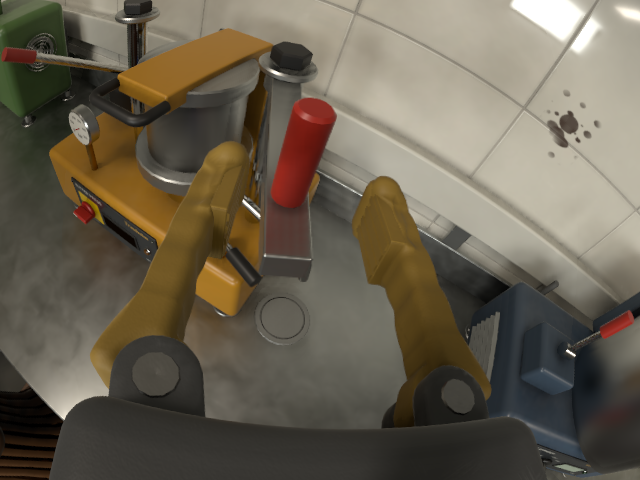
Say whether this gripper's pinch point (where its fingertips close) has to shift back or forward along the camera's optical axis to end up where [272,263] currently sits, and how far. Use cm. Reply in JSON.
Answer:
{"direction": "forward", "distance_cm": 4.3}

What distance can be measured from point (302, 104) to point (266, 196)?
0.066 m

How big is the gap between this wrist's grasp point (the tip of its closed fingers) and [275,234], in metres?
0.052

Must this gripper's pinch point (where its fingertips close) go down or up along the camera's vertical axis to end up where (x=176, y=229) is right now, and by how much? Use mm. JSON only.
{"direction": "down", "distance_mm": 17}

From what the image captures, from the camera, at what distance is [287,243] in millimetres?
178

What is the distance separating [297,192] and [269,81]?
0.171 m

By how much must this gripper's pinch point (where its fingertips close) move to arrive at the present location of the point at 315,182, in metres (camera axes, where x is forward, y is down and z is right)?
(0.431, -0.080, -0.001)

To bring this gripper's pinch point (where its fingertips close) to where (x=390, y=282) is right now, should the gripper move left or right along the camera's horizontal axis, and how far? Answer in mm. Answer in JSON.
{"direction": "right", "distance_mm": 31}

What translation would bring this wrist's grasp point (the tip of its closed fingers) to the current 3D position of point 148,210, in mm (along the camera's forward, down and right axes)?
(299, -23, -244)

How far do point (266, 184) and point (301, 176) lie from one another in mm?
37

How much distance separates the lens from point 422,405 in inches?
2.49

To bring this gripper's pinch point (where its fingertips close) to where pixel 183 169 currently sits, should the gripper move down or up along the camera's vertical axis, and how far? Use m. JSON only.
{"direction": "up", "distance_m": 0.067}

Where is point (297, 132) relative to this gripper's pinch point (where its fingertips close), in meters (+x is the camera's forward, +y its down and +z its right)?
(0.015, -0.030, -0.004)

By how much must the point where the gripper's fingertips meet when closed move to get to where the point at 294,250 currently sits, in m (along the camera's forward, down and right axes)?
(0.043, 0.026, -0.007)

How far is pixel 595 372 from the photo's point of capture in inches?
14.92

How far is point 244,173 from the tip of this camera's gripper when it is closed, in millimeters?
27

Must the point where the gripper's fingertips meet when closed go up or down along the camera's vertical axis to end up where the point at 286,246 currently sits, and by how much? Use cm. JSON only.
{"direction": "down", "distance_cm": 2.4}

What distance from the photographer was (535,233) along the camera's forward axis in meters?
0.515

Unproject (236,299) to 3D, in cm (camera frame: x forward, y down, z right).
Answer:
(45.4, 8.5, -11.9)

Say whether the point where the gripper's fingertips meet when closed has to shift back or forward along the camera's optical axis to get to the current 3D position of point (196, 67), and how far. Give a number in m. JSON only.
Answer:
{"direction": "forward", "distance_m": 0.166}
